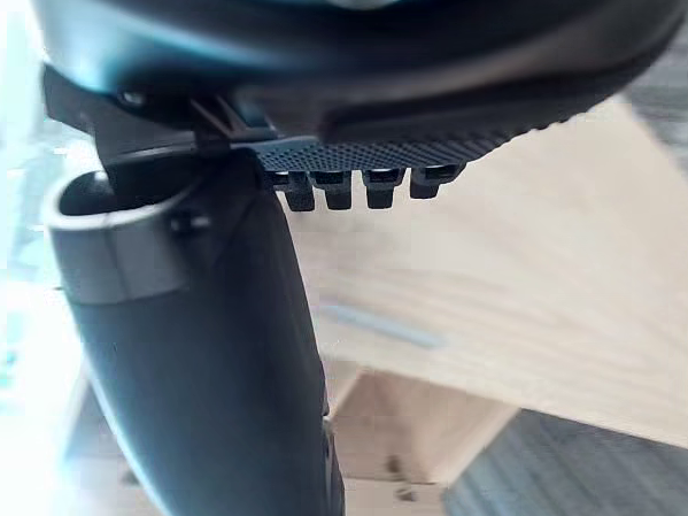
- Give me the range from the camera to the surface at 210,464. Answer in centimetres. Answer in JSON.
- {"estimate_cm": 6.0}
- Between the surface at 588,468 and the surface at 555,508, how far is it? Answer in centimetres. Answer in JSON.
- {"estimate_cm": 10.3}
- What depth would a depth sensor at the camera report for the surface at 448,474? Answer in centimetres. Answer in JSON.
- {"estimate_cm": 83.5}
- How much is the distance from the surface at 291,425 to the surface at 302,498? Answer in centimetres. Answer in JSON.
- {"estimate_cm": 2.0}
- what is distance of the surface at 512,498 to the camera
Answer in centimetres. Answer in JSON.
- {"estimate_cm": 72.1}
